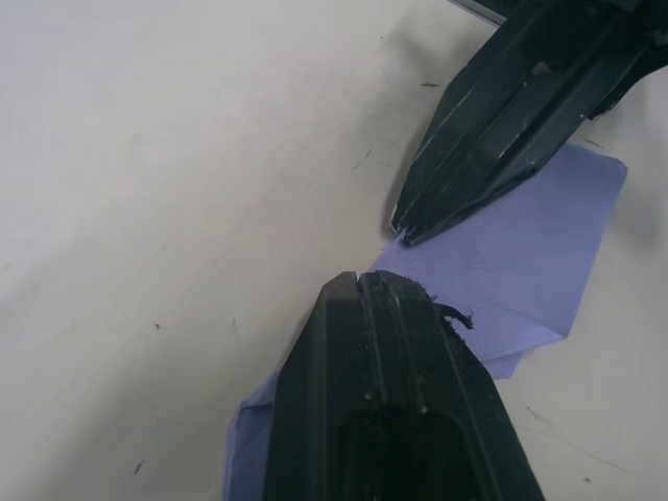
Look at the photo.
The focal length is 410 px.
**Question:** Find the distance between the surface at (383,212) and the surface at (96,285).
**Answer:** 74 mm

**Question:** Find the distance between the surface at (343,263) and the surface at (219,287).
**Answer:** 31 mm

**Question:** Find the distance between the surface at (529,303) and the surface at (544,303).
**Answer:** 4 mm

